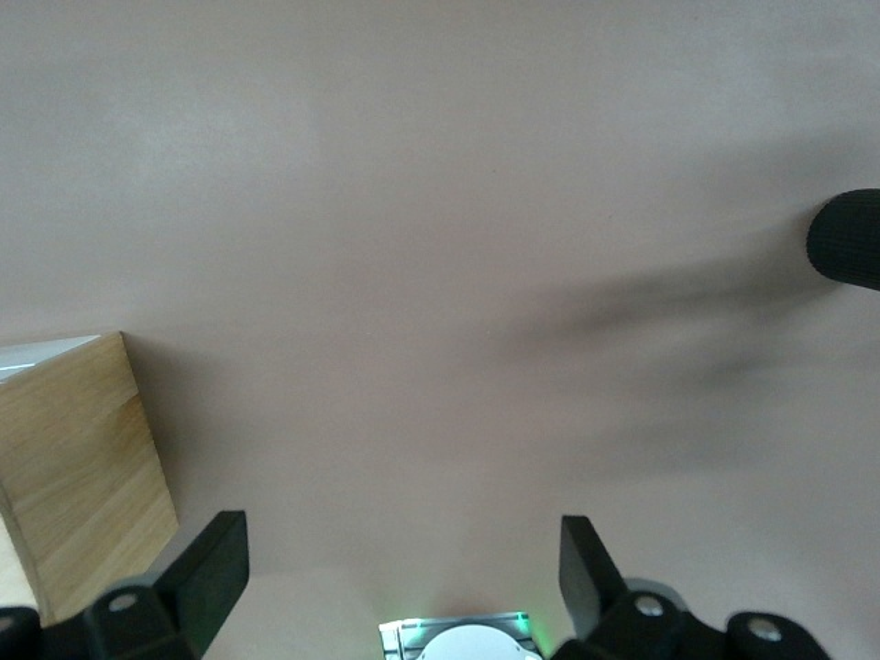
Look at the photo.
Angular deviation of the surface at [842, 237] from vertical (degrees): 3
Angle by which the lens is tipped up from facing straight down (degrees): 15
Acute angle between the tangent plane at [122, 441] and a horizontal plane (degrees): 89
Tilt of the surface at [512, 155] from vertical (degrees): 90
